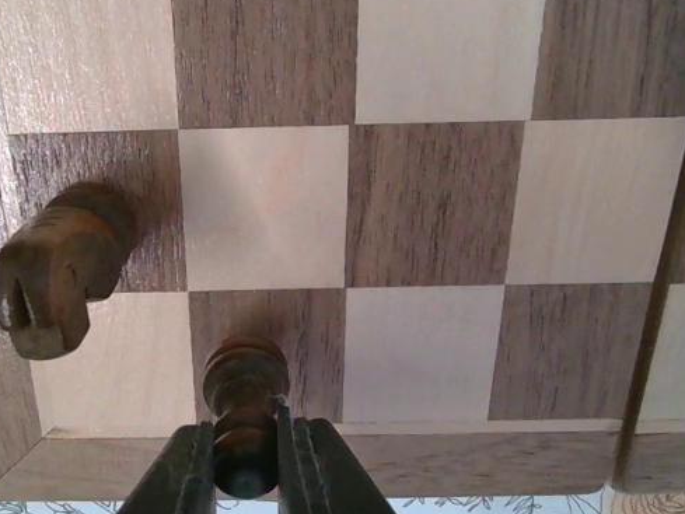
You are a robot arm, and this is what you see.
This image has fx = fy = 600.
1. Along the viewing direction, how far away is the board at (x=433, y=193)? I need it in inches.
The depth is 4.4 inches.
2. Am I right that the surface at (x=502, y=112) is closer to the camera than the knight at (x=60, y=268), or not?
nope
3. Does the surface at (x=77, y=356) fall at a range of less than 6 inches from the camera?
yep
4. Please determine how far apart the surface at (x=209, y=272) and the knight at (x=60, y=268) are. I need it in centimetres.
Approximately 3.9 centimetres.
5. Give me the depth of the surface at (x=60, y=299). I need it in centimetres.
It's 7.4 centimetres away.
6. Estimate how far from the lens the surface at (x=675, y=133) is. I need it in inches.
It's roughly 4.5 inches from the lens.
